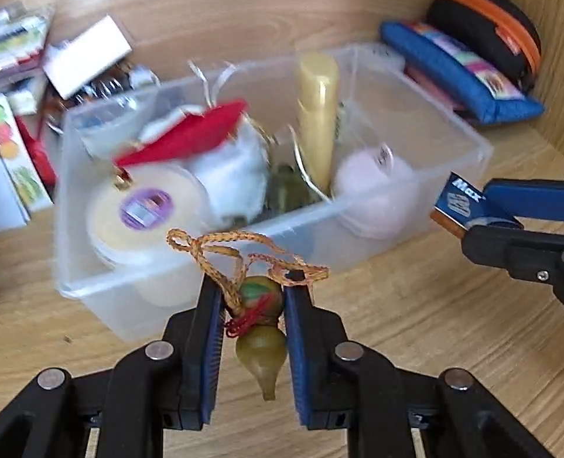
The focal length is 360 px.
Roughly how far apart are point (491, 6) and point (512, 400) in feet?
1.23

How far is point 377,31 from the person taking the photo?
0.40 meters

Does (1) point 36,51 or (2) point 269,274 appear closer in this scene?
(2) point 269,274

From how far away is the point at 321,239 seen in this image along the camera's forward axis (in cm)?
18.7

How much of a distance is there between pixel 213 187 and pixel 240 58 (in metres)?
0.21

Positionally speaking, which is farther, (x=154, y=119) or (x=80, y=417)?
(x=154, y=119)

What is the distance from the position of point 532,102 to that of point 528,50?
2.37 inches

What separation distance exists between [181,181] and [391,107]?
186mm

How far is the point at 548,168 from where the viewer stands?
1.017 feet

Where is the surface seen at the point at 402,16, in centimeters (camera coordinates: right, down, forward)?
(16.3, -27.1, 39.2)

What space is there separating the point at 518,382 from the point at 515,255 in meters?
0.12

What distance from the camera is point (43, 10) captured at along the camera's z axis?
21.3 cm

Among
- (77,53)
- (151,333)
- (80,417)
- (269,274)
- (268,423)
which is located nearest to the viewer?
(80,417)

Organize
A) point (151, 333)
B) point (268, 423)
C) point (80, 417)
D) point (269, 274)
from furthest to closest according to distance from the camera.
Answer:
point (151, 333)
point (268, 423)
point (269, 274)
point (80, 417)

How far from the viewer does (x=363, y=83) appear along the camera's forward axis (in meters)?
0.30

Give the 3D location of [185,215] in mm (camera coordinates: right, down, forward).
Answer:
(-48, -7, 175)

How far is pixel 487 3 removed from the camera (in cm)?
29.2

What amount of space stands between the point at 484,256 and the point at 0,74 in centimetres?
30.5

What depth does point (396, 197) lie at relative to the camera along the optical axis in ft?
0.61

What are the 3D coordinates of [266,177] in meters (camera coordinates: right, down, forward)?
(-0.010, -0.032, 0.226)

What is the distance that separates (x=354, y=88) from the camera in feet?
1.03

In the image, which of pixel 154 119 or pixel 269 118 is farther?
pixel 269 118

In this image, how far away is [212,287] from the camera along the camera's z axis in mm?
116
